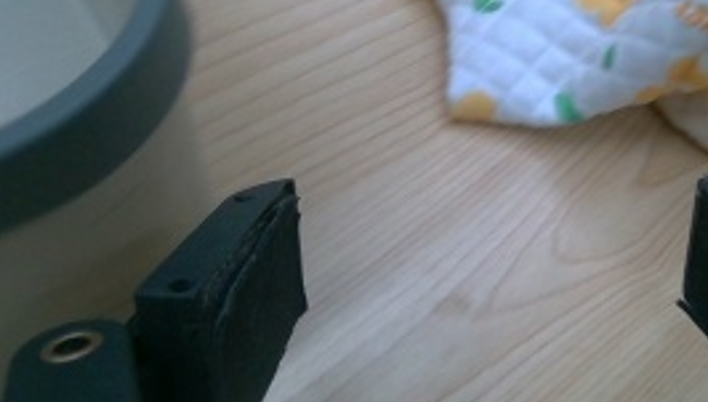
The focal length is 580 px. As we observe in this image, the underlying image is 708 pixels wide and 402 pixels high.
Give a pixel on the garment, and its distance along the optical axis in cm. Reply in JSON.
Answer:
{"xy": [626, 1], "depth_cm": 16.7}

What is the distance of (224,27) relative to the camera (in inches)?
8.40

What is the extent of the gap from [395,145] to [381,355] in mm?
68

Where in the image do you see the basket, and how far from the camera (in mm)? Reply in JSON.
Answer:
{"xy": [33, 118], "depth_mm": 81}

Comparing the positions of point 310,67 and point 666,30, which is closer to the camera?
point 666,30

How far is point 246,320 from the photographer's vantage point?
7.9 centimetres

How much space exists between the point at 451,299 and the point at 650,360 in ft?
0.194

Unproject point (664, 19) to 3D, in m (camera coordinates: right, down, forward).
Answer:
(0.084, -0.050, 0.146)

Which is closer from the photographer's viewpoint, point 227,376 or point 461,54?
point 227,376

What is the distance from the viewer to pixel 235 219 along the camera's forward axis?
0.088 m

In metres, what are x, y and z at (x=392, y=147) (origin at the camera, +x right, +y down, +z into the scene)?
(0.013, -0.017, 0.189)

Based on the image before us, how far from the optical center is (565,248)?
172 mm

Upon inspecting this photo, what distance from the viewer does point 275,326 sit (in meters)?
0.092

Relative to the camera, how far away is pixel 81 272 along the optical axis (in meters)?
0.162

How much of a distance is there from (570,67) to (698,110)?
0.155 feet

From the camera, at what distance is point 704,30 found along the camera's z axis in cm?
14.0

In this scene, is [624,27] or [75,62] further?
[75,62]

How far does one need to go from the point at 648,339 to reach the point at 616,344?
0.010m

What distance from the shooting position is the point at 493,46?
185 mm
